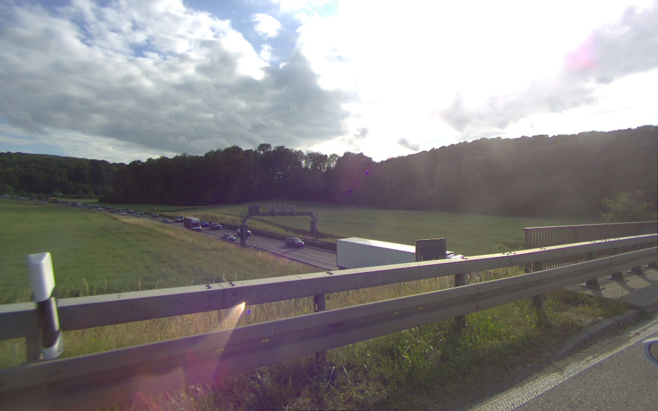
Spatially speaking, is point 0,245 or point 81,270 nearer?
point 81,270

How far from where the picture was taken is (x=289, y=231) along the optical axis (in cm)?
6616

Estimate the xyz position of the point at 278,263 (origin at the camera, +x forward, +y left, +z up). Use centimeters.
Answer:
(3397, 538, -537)

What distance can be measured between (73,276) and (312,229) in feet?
129

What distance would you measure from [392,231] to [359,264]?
29.8m

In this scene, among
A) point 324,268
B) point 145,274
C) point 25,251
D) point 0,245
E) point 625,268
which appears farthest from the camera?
point 0,245

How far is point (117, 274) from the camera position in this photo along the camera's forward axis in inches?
1058

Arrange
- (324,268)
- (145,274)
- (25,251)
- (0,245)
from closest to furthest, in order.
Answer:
(145,274) < (324,268) < (25,251) < (0,245)

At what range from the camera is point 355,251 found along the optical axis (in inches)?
1407

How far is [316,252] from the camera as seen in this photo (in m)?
49.1

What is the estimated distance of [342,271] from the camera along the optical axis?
29.1 meters

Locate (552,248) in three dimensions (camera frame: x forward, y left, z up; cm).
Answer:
(539, -353, -63)

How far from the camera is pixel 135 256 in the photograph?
35.0 m

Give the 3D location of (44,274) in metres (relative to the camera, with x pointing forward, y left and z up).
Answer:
(26.05, 22.18, -4.92)

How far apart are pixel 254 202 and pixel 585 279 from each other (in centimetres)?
5116

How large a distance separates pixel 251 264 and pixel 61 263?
56.2 feet

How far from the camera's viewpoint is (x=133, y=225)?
65.2 m

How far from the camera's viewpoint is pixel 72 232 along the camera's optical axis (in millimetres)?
56599

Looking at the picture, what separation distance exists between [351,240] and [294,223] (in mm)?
42801

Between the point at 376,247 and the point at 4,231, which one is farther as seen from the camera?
the point at 4,231

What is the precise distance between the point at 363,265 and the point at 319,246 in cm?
1961

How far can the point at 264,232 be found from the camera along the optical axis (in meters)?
72.3

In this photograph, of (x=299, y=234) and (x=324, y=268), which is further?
(x=299, y=234)
